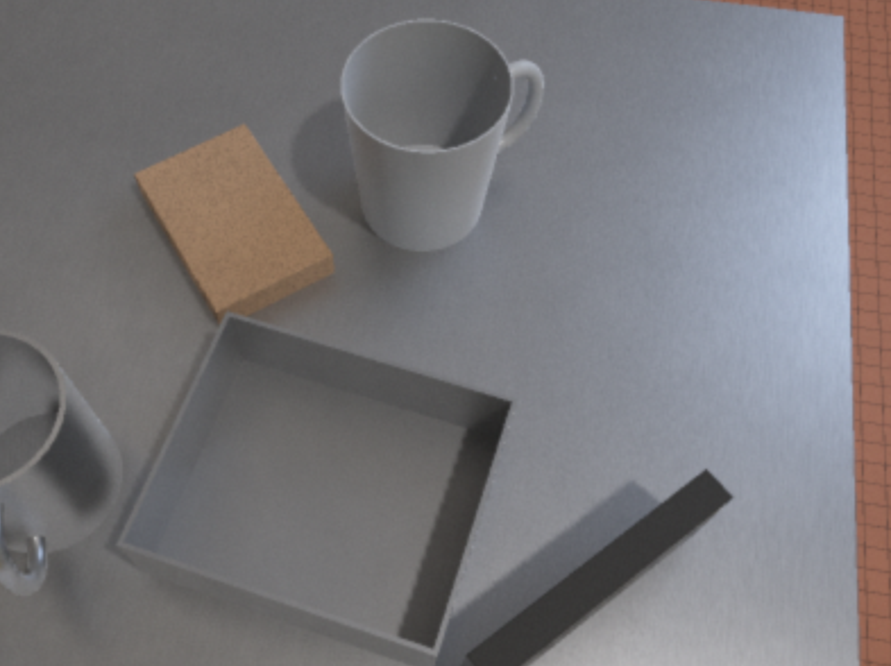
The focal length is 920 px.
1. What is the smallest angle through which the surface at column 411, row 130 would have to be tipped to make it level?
85°
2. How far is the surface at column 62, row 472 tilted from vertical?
0°
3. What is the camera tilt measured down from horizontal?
61°
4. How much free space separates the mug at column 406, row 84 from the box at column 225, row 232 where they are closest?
36mm
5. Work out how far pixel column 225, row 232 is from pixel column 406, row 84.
146mm
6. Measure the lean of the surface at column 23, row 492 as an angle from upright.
0°
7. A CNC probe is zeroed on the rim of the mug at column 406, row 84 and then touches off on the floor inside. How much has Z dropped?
98mm
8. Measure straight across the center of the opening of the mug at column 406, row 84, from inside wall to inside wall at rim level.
94mm
